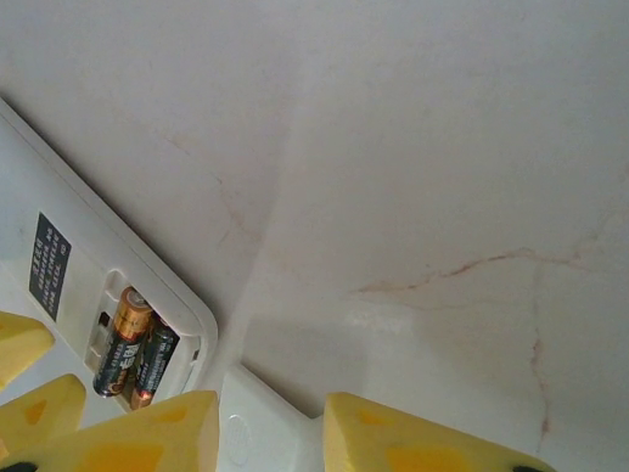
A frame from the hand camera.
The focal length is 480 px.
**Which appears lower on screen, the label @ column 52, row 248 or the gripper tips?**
the gripper tips

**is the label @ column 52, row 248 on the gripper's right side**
no

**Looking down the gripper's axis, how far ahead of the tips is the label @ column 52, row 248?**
0.064 m

